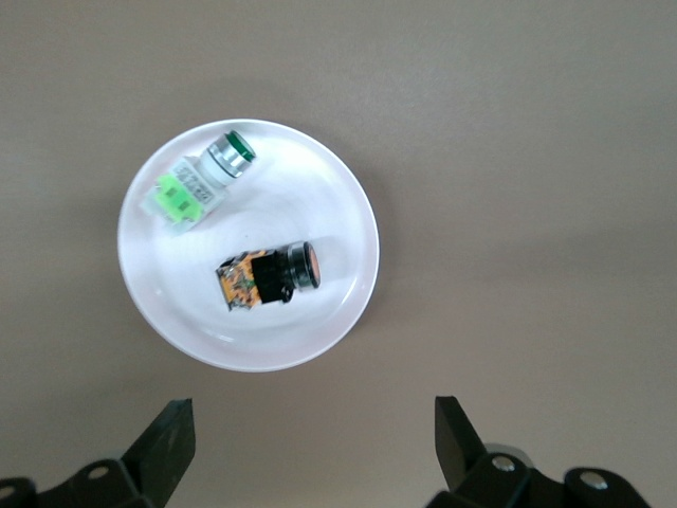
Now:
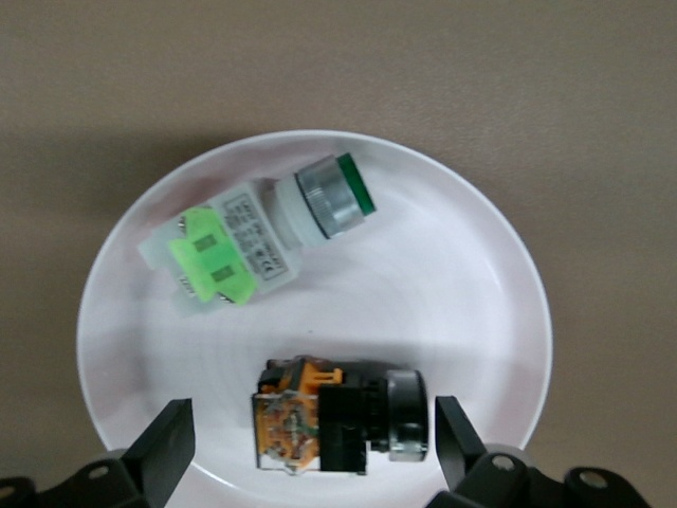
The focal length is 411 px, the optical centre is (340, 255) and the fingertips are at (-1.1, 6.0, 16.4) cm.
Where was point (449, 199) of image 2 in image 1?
[298, 143]
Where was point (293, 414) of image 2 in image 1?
[240, 275]
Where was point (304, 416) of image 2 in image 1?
[245, 275]
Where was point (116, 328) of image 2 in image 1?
[141, 254]
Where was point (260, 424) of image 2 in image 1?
[225, 285]
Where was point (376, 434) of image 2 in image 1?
[285, 276]
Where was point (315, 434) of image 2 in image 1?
[254, 283]
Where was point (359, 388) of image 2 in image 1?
[272, 254]
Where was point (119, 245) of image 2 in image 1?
[130, 208]
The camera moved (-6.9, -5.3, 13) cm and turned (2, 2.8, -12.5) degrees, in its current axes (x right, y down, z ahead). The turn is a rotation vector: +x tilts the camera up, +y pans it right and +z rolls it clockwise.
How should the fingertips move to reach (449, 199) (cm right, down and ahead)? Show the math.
Same point in image 1: (298, 143)
Lens distortion: small
Without the rotation = (298, 143) rotated by (-2, -2.8, 12.5) degrees = (302, 149)
Parallax in x = 302 - 449 = -147 px
Pixels from centre = 302 - 340 = -38 px
Depth = (focal length * move right - pixels from centre * move ahead) / parallax = (411 * (-6.9) - (-38) * 13) / (-147) = (-2835.9 - (-494)) / (-147) = -2341.9 / (-147) = 15.9 cm
Right of the camera = (x - centre x) * depth / focal length = (449 - 340) * 15.9 / 411 = 4.2 cm
Down from the camera = (y - centre y) * depth / focal length = (199 - 255) * 15.9 / 411 = -2.2 cm
Offset = (right, down, depth) - fingertips = (4.2, -2.2, 15.9) - (-1.1, 6.0, 16.4) = (5.3, -8.2, -0.5) cm
Between the fingers? no
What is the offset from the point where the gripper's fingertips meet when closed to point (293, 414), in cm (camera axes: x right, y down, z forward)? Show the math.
Same point in image 1: (240, 275)
Lens distortion: small
Without the rotation = (240, 275) rotated by (-2, -2.8, 12.5) degrees = (215, 265)
Parallax in y = 265 - 414 = -149 px
Pixels from centre = 265 - 255 = 10 px
Depth = (focal length * move down - pixels from centre * move ahead) / parallax = (411 * (-5.3) - 10 * 13) / (-149) = (-2178.3 - 130) / (-149) = -2308.3 / (-149) = 15.5 cm
Right of the camera = (x - centre x) * depth / focal length = (293 - 340) * 15.5 / 411 = -1.8 cm
Down from the camera = (y - centre y) * depth / focal length = (414 - 255) * 15.5 / 411 = 6.0 cm
Offset = (right, down, depth) - fingertips = (-1.8, 6.0, 15.5) - (-1.1, 6.0, 16.4) = (-0.7, 0.0, -0.9) cm
Between the fingers? yes
